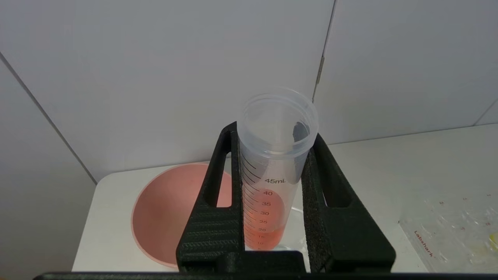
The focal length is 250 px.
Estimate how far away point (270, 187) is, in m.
0.112
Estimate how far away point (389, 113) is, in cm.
47.6
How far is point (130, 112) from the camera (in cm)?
37.3
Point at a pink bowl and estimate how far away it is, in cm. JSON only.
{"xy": [166, 198], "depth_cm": 38.2}
